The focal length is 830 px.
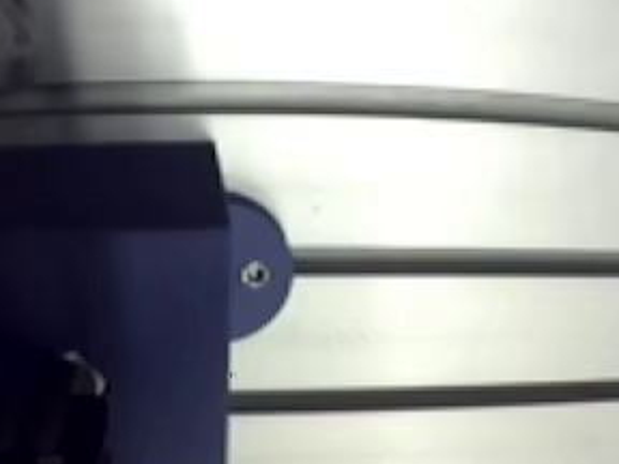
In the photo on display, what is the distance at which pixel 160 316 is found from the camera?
171mm

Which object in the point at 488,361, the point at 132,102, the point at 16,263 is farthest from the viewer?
the point at 488,361

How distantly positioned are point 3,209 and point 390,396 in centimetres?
15.4

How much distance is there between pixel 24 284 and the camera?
0.164 m

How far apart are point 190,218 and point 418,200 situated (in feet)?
0.311

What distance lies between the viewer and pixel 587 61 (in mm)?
238

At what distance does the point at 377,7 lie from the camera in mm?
224

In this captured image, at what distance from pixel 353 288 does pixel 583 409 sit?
10.4cm

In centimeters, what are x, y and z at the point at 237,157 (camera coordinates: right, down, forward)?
(-2.0, -2.1, 23.3)

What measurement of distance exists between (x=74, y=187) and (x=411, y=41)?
103 mm

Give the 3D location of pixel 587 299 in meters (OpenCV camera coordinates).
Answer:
(0.095, 0.021, 0.269)

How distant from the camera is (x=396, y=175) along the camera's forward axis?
24.2 cm

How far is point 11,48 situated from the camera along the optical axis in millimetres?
212

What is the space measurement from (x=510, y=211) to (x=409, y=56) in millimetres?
59

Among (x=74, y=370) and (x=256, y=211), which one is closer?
(x=74, y=370)

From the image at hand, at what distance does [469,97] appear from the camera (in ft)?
0.801

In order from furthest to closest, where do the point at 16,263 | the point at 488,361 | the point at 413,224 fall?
the point at 488,361, the point at 413,224, the point at 16,263

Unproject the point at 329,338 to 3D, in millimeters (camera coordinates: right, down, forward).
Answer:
(6, 33, 259)

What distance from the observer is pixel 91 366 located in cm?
17.3

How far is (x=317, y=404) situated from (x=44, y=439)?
0.480ft

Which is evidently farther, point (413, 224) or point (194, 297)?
point (413, 224)

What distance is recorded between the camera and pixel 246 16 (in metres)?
0.220
